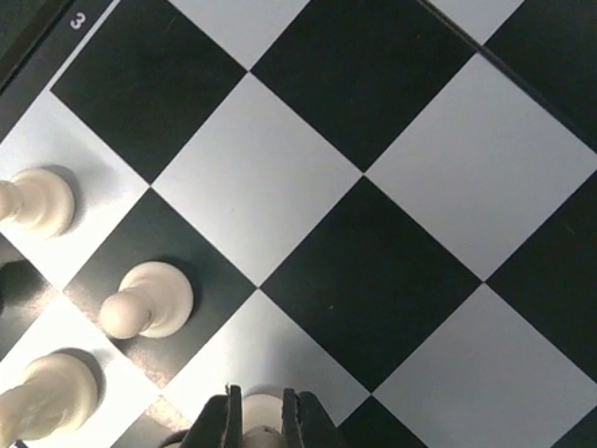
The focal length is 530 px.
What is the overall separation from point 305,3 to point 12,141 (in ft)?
0.229

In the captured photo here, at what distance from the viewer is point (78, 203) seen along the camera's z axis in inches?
4.38

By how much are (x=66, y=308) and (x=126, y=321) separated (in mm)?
33

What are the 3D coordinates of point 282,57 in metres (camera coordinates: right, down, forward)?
(-0.003, -0.034, 0.108)

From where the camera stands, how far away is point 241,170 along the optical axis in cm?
10.9

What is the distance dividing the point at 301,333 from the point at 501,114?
0.058 m

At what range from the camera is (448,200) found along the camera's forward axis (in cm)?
10.6

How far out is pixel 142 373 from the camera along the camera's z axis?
11.1cm

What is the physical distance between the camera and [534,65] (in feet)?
0.344

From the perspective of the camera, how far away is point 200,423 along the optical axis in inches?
2.98

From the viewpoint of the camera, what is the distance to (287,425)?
8.1 cm

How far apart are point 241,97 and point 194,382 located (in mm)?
61

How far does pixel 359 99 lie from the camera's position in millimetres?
107

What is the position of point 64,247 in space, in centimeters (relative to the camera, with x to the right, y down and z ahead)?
(-5.2, 0.5, 11.2)

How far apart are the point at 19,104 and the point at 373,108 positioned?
7.7 cm

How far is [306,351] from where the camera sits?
0.109 metres

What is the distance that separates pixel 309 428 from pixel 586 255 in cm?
6.5

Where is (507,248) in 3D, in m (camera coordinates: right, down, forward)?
(0.040, 0.005, 0.106)
